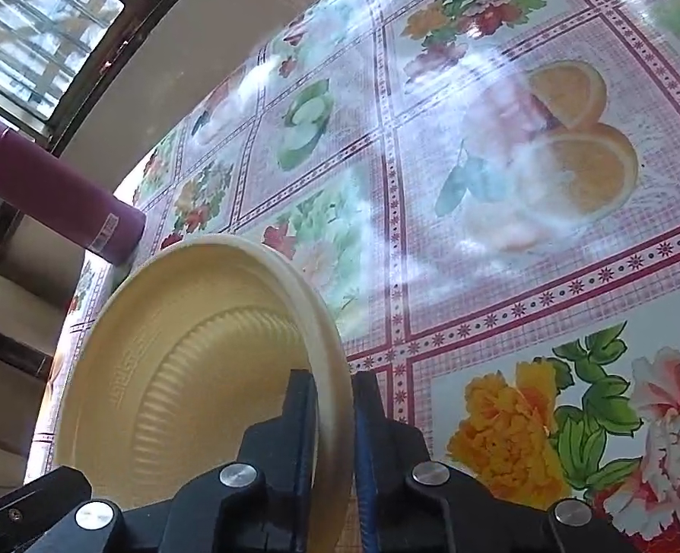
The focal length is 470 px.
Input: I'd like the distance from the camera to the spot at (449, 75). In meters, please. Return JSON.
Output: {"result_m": 0.211}
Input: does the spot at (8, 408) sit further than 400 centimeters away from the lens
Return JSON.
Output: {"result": false}
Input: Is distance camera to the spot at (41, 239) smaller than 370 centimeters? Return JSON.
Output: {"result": true}
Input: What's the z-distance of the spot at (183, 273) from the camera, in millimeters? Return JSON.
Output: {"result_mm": 176}
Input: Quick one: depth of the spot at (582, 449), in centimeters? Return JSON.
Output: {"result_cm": 10.2}
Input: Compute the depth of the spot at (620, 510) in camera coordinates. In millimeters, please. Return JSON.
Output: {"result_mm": 87}
